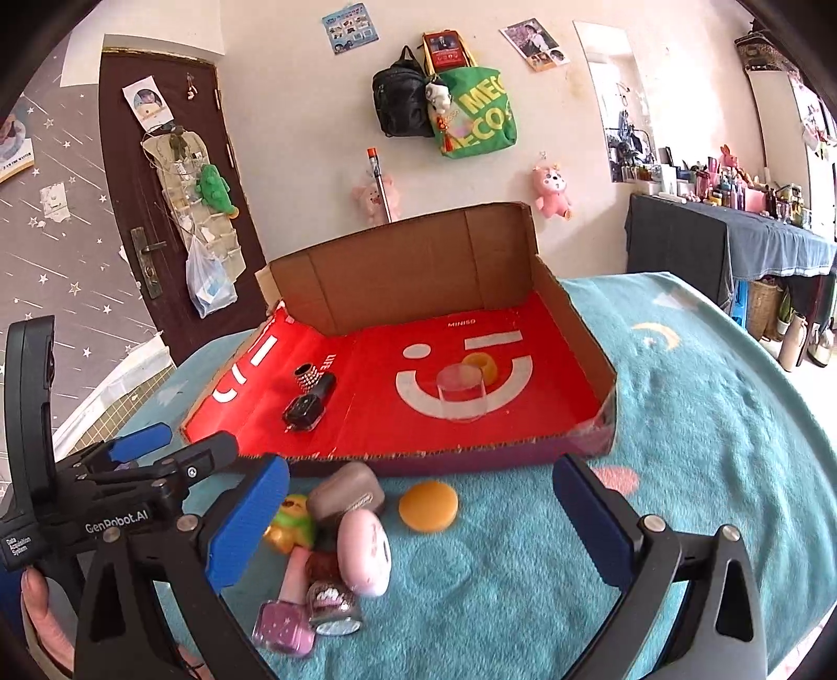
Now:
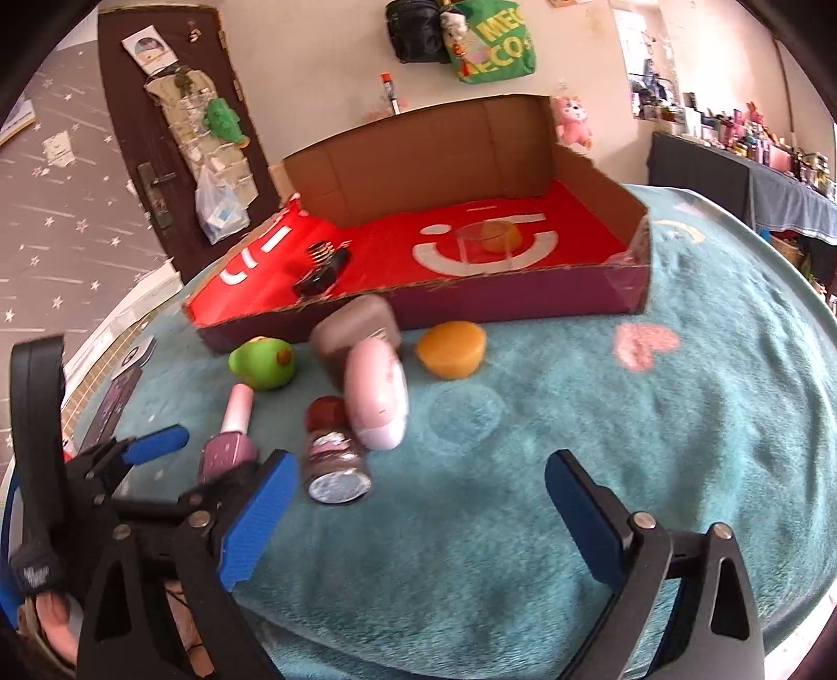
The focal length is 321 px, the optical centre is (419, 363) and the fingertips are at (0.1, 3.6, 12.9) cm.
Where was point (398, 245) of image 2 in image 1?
[381, 370]
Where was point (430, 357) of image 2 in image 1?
[410, 518]
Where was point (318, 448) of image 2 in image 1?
[320, 602]
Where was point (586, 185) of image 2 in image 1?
[563, 316]
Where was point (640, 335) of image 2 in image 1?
[603, 479]
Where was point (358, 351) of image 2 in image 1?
[347, 523]
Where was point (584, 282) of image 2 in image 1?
[550, 446]
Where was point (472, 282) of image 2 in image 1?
[446, 455]
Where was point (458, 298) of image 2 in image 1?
[435, 460]
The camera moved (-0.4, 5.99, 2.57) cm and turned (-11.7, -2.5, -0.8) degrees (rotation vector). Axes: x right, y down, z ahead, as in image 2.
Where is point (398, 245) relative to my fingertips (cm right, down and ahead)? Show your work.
Match in image 1: (381, 370)
Lens distortion: too large to triangulate
Estimated depth ≈ 32.2 cm
Right of the camera ≈ -2.2 cm
Down from the camera ≈ -12.5 cm
From the fingertips = (right, down, depth) − fingertips = (-2.2, -12.5, 32.2) − (0.1, 3.6, 12.9) = (-2.3, -16.1, 19.3) cm
Is that point where the fingertips would close? no
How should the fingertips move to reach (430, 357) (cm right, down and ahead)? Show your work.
Match in image 1: (410, 518)
Lens distortion: too large to triangulate
Estimated depth ≈ 16.9 cm
Right of the camera = (x − centre x) × depth ÷ focal length = (430 − 419) × 16.9 ÷ 321 = 0.6 cm
Down from the camera = (y − centre y) × depth ÷ focal length = (357 − 363) × 16.9 ÷ 321 = -0.3 cm
From the fingertips = (right, down, depth) − fingertips = (0.6, -0.3, 16.9) − (0.1, 3.6, 12.9) = (0.5, -3.9, 4.0) cm
Is that point where the fingertips would close? no
